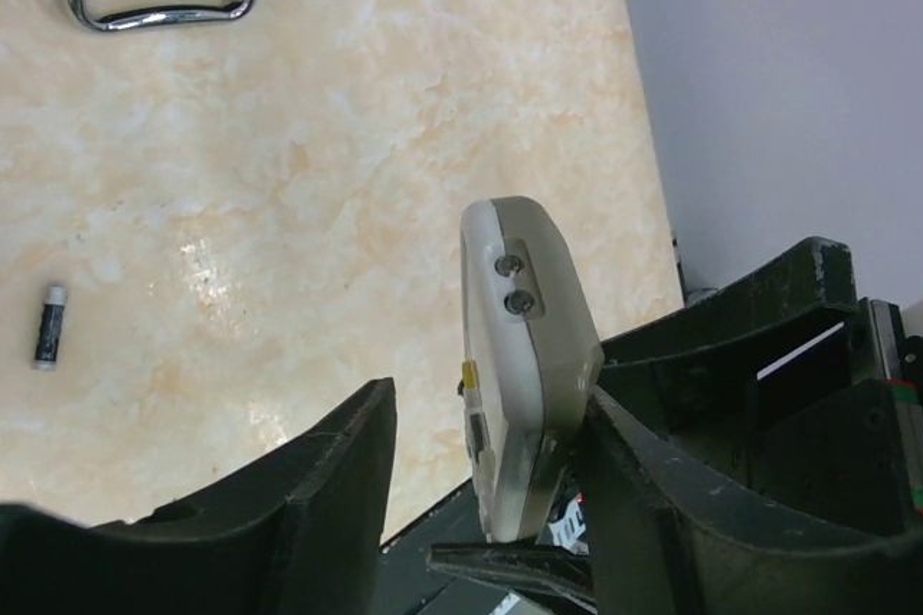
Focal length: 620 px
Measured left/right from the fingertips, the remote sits 0.8 cm right.
